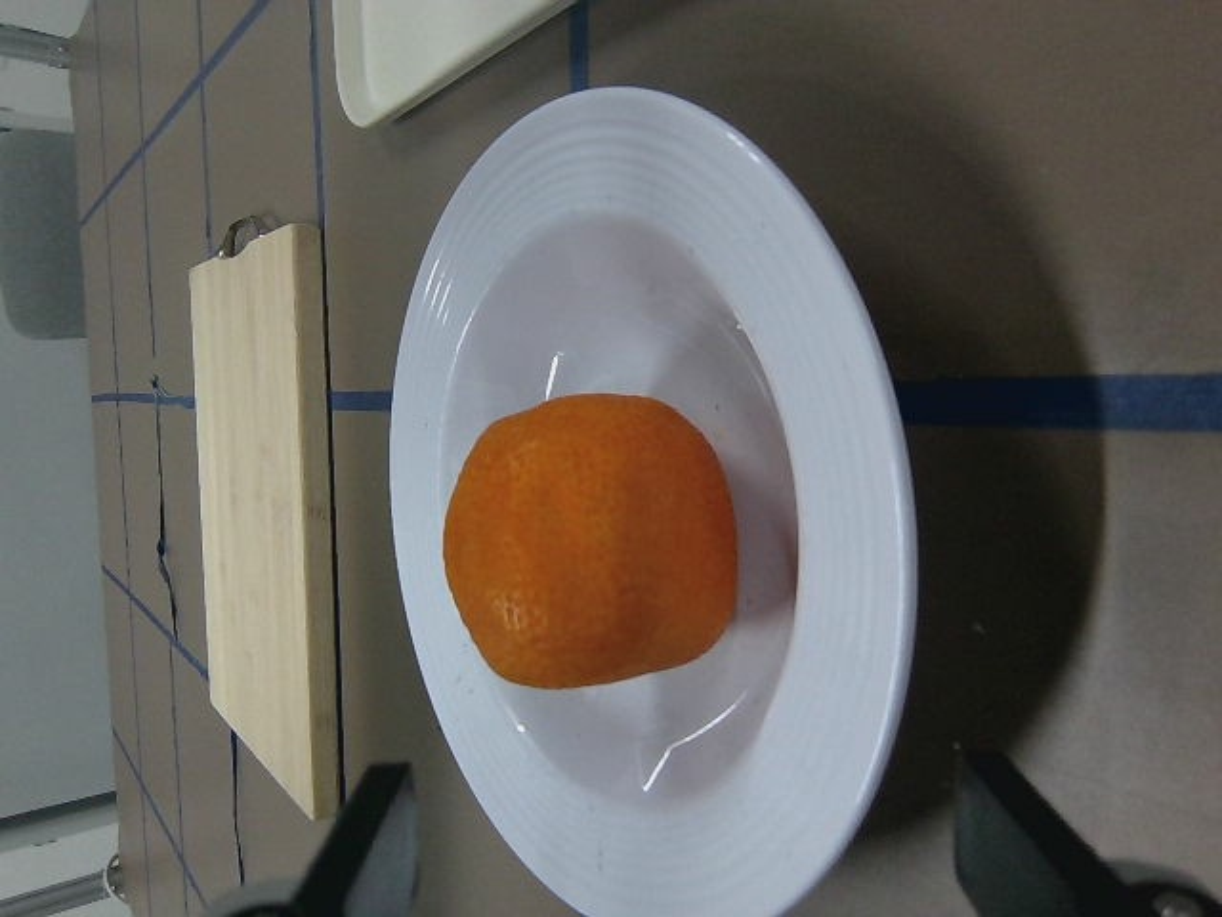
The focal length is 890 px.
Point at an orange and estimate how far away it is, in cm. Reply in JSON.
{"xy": [592, 549], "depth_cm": 18.9}
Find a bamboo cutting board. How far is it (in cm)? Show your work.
Position in the image: (256, 300)
Opposite edges: (253, 241), (278, 781)
Apparent size = √((278 - 253)² + (781 - 241)²) = 541 px
Actual size ≈ 32.5 cm
Distance = focal length × actual size / apparent size = 890 × 32.5 / 541 = 53.5 cm
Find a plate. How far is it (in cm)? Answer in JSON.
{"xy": [621, 247], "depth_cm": 23.4}
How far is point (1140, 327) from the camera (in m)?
0.15
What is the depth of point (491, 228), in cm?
27.0
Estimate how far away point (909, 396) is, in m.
0.19
